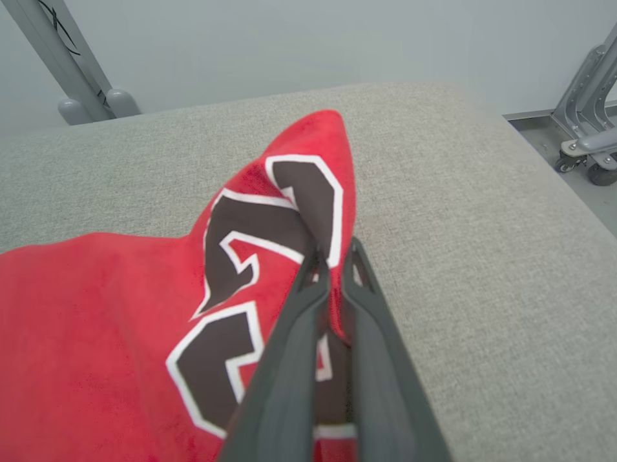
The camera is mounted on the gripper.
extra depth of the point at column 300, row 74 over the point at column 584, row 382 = 0.432 m.
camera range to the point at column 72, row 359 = 0.151 m.
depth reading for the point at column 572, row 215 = 0.188 m.
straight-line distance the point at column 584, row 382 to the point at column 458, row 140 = 0.175 m.
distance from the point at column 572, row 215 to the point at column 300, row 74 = 0.502 m.
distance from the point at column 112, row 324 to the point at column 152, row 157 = 0.129 m.
